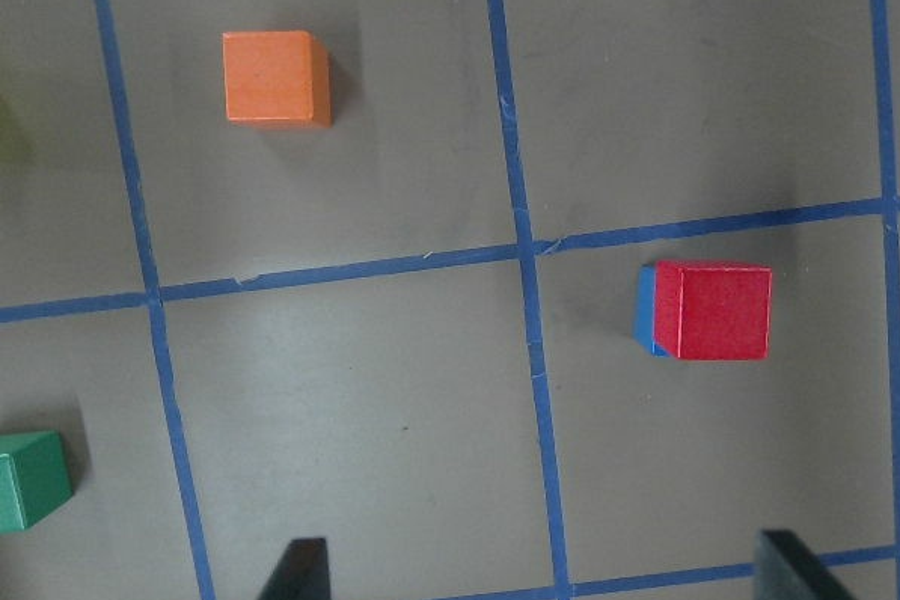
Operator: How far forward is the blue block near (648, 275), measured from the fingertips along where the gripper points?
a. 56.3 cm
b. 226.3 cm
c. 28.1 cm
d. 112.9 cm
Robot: c
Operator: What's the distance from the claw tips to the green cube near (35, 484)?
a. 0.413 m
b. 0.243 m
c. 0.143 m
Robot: a
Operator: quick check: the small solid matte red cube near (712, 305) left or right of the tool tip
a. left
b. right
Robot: b
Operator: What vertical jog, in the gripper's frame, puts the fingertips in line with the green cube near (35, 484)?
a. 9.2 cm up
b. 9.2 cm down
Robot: b
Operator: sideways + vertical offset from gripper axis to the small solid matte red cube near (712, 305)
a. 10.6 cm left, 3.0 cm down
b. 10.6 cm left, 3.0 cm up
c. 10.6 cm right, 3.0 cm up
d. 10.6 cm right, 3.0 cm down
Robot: c
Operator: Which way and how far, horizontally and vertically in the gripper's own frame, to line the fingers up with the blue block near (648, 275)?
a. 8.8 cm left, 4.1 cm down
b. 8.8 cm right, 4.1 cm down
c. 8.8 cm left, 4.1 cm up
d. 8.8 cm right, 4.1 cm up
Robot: d
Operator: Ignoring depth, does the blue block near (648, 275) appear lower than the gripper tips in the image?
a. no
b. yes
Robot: a
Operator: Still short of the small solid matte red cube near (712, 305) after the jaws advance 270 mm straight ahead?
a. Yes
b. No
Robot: b
